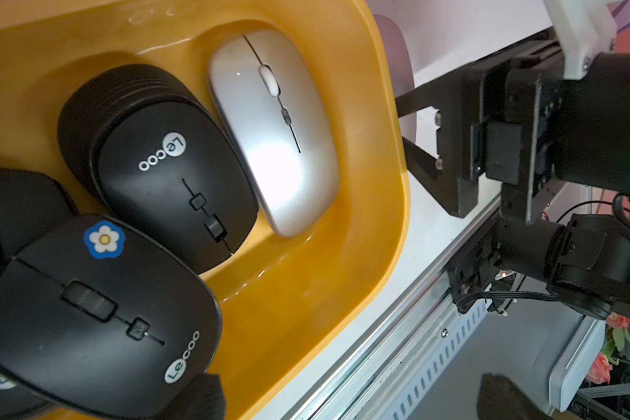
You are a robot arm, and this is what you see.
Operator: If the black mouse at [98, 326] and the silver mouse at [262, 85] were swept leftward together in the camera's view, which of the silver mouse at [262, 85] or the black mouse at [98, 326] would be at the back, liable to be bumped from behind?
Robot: the silver mouse
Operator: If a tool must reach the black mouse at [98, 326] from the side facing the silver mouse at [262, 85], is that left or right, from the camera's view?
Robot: right
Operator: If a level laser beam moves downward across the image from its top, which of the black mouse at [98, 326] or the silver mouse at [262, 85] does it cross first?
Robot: the silver mouse
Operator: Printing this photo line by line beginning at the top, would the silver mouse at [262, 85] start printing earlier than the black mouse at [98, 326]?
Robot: yes
